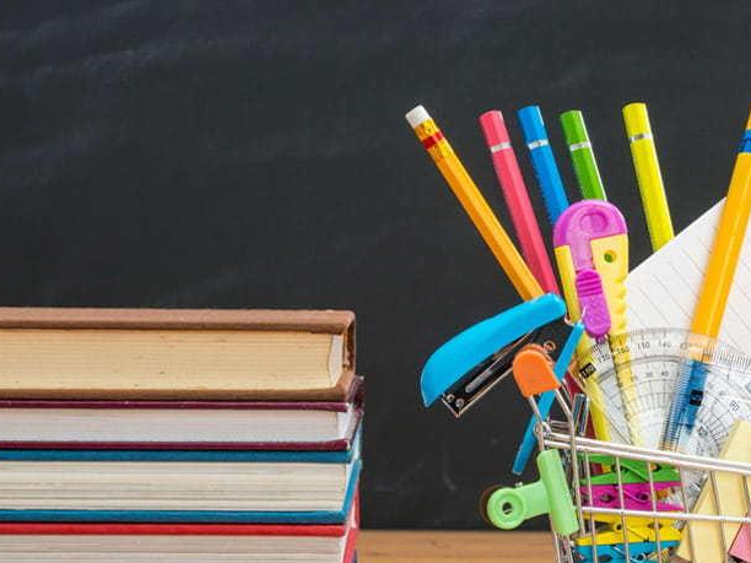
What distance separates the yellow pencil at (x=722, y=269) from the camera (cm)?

79.8

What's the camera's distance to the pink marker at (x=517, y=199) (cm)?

82.5

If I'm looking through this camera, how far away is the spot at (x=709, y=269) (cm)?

80.2

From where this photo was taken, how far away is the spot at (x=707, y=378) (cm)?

79.9

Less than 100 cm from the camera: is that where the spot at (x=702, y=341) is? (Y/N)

Y.

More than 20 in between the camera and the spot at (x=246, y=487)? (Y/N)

Y.

